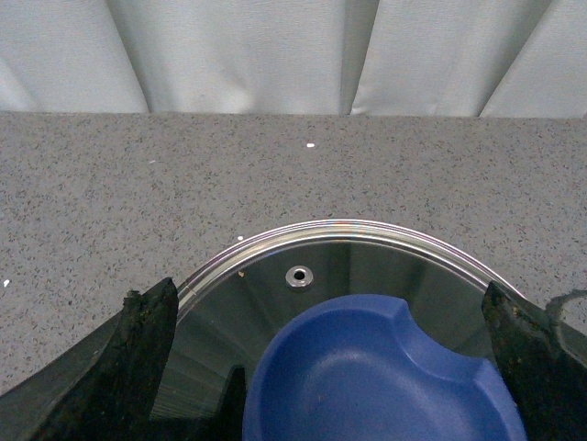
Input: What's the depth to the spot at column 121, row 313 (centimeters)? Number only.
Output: 8.1
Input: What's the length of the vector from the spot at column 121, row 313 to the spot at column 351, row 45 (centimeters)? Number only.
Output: 28.5
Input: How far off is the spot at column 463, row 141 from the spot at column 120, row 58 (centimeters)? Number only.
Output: 30.7
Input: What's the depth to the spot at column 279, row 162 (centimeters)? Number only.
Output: 31.0
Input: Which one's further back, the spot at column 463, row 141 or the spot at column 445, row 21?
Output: spot at column 463, row 141
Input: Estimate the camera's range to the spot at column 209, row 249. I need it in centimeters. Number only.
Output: 25.9
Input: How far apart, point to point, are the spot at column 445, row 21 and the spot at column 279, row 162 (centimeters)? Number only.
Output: 16.3
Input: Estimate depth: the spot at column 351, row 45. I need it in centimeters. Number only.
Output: 29.6
